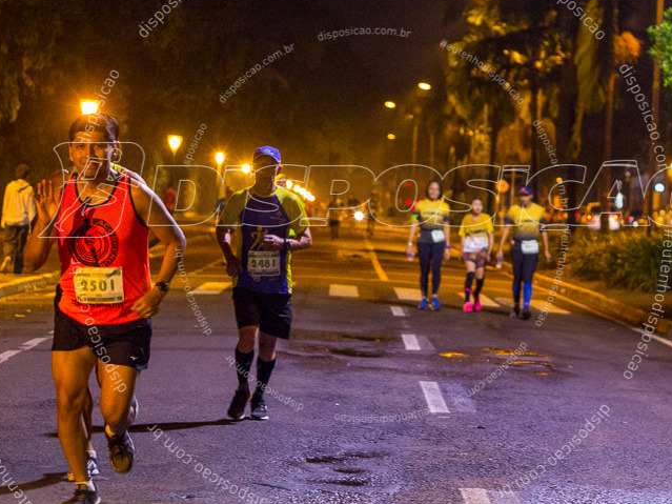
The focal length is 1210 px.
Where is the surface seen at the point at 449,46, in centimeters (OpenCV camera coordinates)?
(463, -836, 4900)

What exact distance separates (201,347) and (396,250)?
2953 cm

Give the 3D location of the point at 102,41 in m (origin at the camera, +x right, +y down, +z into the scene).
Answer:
(-6.91, -6.23, 35.90)

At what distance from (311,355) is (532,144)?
25.9 meters

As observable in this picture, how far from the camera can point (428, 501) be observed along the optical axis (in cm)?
655

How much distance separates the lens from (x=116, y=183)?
6060 millimetres

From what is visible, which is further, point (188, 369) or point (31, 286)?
point (31, 286)

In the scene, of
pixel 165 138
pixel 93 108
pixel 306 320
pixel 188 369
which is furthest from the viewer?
pixel 165 138

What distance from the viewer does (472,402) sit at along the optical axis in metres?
10.0

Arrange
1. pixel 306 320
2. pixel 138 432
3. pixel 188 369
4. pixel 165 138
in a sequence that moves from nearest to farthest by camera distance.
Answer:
pixel 138 432 < pixel 188 369 < pixel 306 320 < pixel 165 138

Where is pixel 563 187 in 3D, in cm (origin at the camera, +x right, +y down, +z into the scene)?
(801, -226, 4240)

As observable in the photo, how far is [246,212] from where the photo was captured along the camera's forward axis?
8854 millimetres

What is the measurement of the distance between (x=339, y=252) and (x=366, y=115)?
2684 centimetres

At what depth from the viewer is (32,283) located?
67.1 ft

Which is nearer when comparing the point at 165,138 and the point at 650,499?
the point at 650,499

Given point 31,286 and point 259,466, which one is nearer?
point 259,466

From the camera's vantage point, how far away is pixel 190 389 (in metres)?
10.1

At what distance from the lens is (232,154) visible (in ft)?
182

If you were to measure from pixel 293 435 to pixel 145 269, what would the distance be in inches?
97.5

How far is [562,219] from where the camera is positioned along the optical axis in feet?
138

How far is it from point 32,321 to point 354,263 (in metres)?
17.2

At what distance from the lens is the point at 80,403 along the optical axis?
6097 mm

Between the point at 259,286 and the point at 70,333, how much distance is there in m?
2.82
